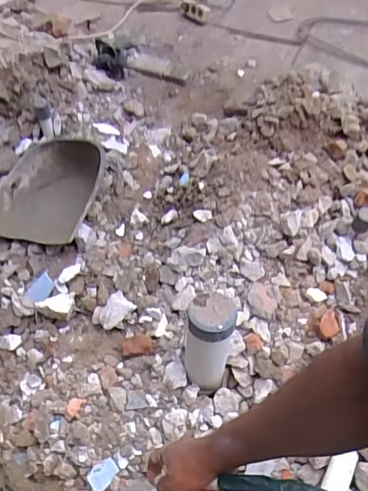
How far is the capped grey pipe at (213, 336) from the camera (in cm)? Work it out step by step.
Endpoints: (216, 292), (202, 390)
Actual size ≈ 26.7 cm
Size in pixels = √((216 - 202)² + (390 - 292)²) = 99 px
Focal length ≈ 460 px
Depth = focal length × actual size / size in pixels = 460 × 26.7 / 99 = 124.1 cm
